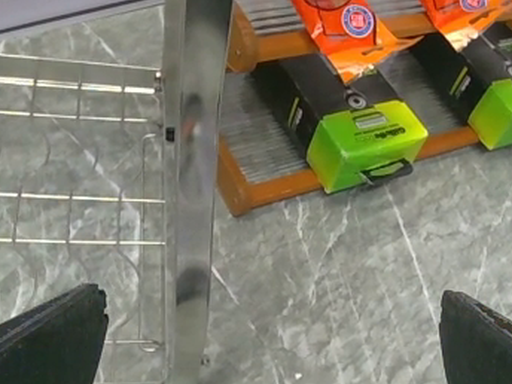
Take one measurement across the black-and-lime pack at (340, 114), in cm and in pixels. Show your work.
Actual size ≈ 10.7 cm
Opposite edges: (297, 144), (387, 83)
Apparent size = sqrt((387 - 297)^2 + (144 - 83)^2) = 109 px
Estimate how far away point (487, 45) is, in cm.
65.0
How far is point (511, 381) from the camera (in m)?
0.10
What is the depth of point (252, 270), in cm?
51.4
